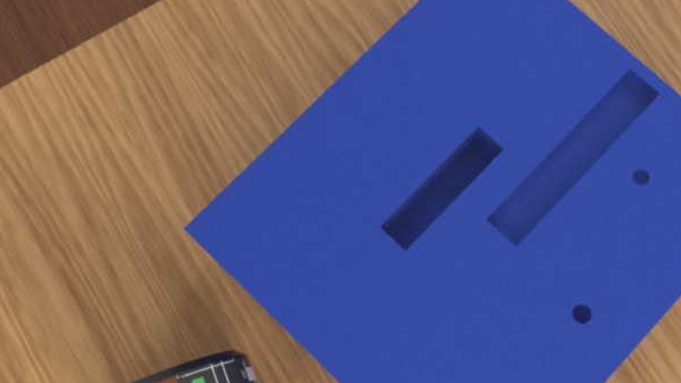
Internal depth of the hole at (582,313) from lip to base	8 mm
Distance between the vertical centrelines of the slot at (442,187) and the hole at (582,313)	89 mm
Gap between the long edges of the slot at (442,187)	17 mm
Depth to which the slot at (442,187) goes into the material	21 mm
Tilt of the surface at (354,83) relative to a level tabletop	0°
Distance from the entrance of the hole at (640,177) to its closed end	3 mm
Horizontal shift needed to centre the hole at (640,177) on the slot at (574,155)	34 mm
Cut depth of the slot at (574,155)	7 mm
